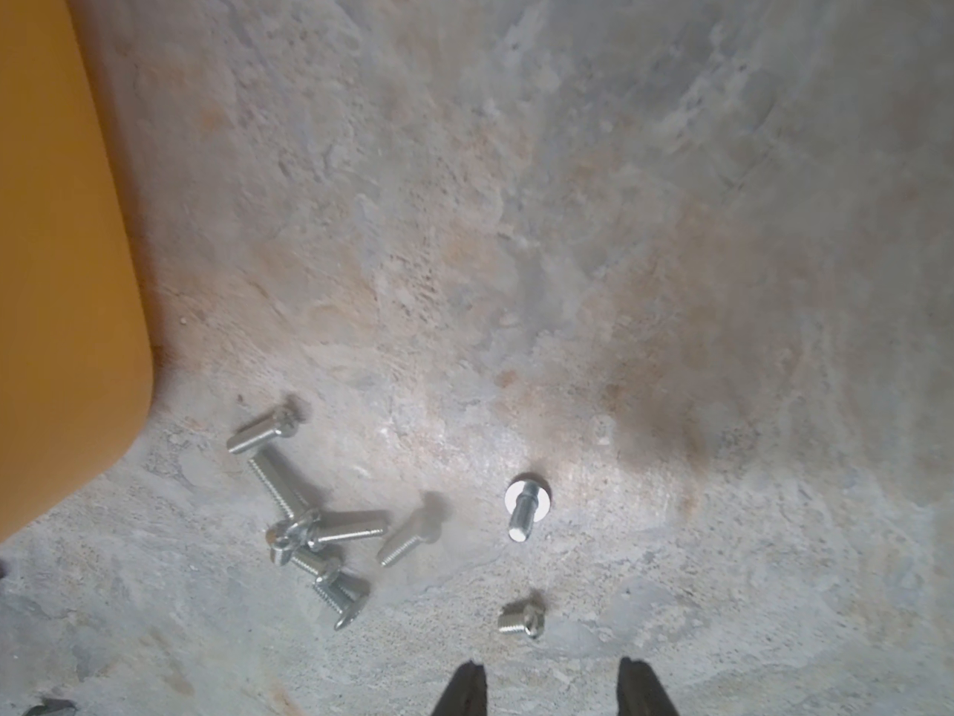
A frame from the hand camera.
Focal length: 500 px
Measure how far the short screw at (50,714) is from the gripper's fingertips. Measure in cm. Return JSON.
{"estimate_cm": 23.8}

